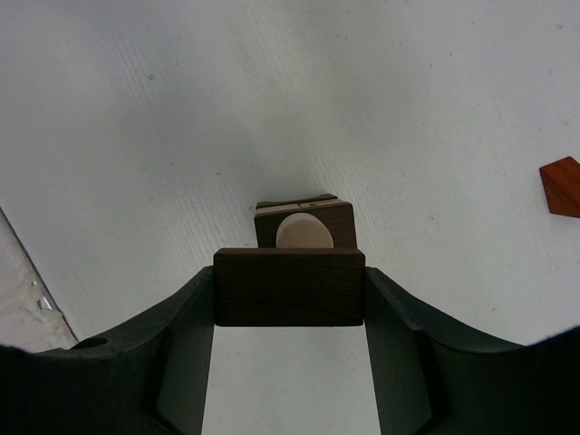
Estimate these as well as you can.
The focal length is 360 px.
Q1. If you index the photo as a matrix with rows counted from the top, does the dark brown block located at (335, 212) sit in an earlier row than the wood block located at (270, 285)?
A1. Yes.

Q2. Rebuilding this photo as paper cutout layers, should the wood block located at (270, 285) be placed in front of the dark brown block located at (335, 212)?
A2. Yes.

